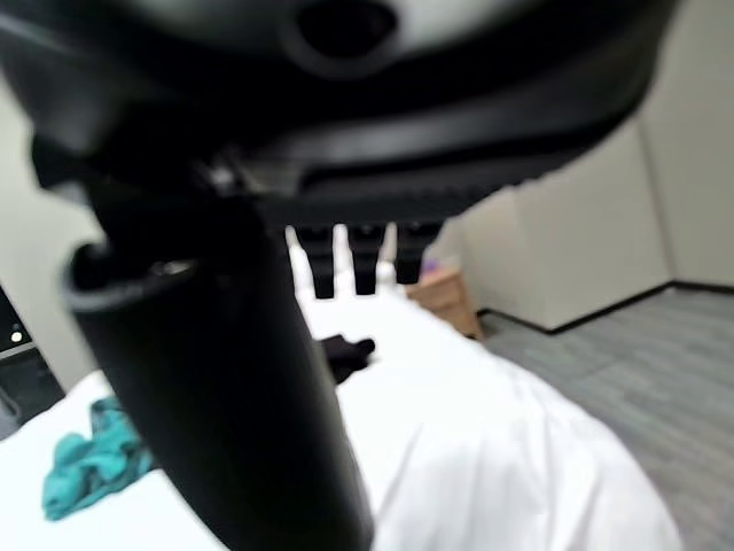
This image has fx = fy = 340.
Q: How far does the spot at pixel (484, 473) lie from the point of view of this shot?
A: Around 302 mm.
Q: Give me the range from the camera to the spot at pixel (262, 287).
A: Around 69 mm.
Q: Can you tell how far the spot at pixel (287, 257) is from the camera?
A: Around 80 mm.
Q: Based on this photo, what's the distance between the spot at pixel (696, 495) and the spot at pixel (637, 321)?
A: Around 899 mm.
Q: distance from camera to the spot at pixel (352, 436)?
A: Around 384 mm.
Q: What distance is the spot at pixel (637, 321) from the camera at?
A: Around 1489 mm.
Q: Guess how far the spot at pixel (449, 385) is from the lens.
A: Around 400 mm.
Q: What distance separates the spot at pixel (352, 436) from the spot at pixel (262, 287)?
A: Around 357 mm.
